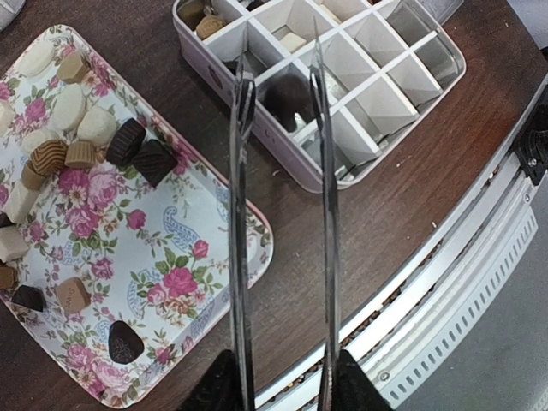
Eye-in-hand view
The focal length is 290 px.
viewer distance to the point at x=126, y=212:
19.7 cm
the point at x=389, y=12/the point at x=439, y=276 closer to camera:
the point at x=389, y=12
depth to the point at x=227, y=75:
16.5 cm
